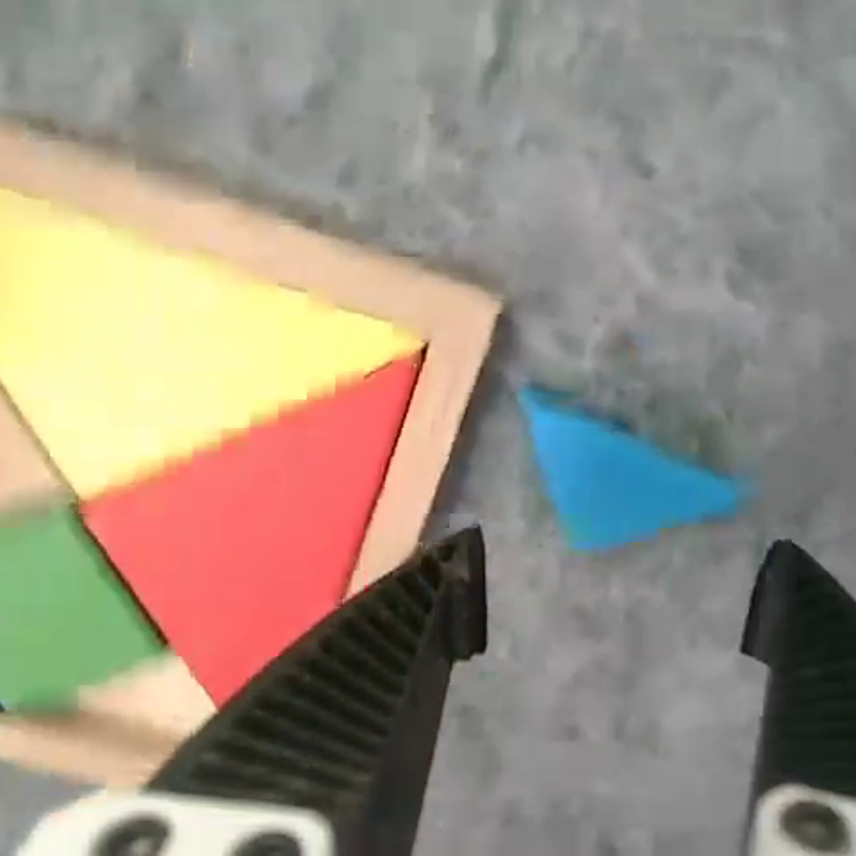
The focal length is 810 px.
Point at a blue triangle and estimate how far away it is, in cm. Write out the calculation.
Location: (621, 480)
Endpoints: (578, 548), (636, 434)
Span in pixels = √((636 − 578)² + (548 − 434)²) = 128 px
Real span ≈ 2.5 cm
Distance = focal length × real span / span in pixels = 810 × 2.5 / 128 = 15.8 cm
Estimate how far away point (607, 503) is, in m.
0.151
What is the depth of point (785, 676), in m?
0.093
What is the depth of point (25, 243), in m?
0.133
